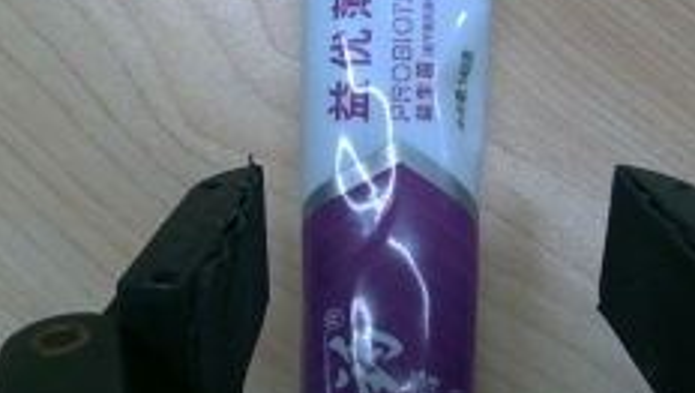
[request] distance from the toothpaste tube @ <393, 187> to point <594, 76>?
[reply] 5.5cm
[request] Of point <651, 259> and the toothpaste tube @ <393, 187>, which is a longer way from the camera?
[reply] the toothpaste tube @ <393, 187>
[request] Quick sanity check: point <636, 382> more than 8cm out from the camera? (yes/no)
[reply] yes
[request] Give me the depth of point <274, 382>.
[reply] 13.9cm
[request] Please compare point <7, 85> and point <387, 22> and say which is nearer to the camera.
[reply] point <387, 22>
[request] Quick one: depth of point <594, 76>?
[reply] 13.9cm
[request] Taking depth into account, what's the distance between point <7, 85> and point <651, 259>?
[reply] 13.5cm
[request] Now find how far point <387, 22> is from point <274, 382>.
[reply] 7.8cm
